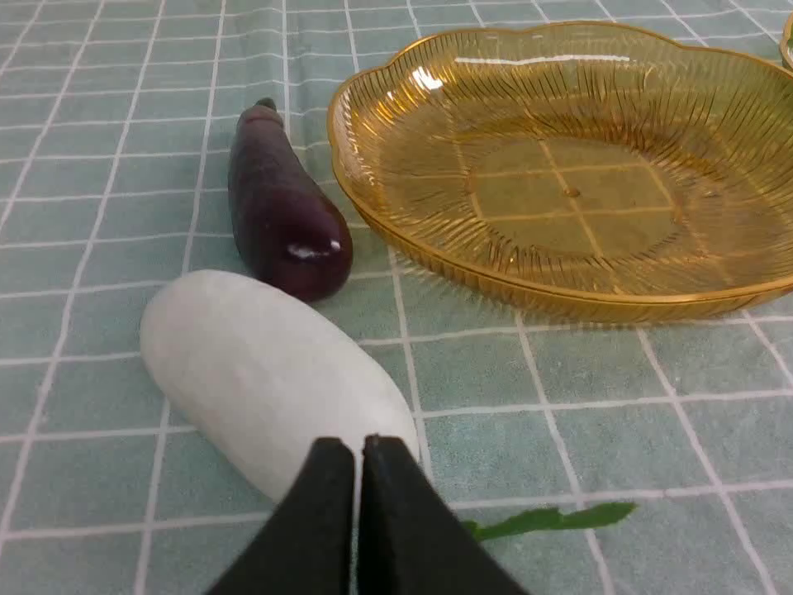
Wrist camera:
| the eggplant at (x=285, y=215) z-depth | 30 cm. |
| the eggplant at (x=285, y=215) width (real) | 4 cm. |
